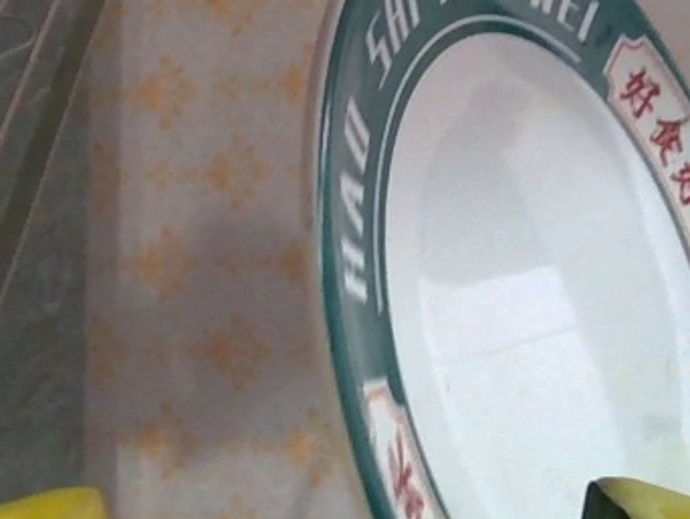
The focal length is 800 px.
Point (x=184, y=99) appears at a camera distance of 646 millimeters.
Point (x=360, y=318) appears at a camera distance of 103 millimeters.
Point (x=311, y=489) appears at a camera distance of 617 millimeters.
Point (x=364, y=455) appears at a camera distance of 96 millimeters.
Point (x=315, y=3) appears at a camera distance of 618 millimeters.
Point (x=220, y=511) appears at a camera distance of 635 millimeters.
